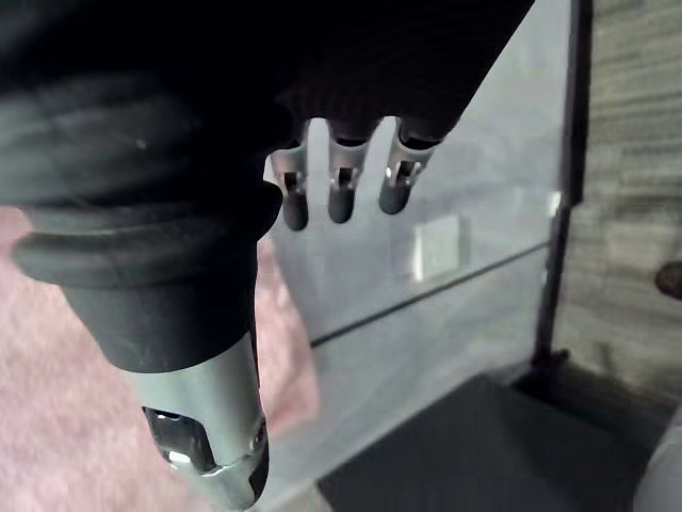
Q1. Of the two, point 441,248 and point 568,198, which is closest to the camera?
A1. In the depth comparison of point 441,248 and point 568,198, the closer one is point 441,248.

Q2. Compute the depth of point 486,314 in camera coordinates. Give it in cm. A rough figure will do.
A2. The scene depth at point 486,314 is 62 centimetres.

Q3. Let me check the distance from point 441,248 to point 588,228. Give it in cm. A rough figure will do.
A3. The straight-line distance between point 441,248 and point 588,228 is 37 centimetres.

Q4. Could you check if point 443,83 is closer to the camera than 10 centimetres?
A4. yep

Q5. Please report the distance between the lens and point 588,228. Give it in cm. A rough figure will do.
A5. The camera sees point 588,228 at a depth of 65 centimetres.

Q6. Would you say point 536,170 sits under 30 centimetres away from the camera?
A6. nope

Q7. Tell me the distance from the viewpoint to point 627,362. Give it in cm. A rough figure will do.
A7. Relative to the camera, point 627,362 sits at a depth of 66 centimetres.

